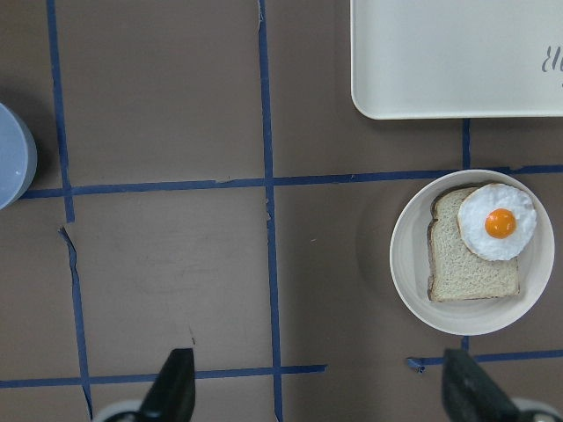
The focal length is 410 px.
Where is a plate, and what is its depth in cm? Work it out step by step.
Pixel: (481, 316)
Opposite edges: (471, 170), (471, 334)
Span in pixels = 334 - 170 = 164 px
Physical span ≈ 19.9 cm
Distance from the camera = focal length * physical span / span in pixels = 410 * 19.9 / 164 = 49.7 cm
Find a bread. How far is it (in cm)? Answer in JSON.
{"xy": [462, 276], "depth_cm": 49.0}
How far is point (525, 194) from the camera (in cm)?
47.7
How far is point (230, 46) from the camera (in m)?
0.475
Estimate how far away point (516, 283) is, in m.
0.494
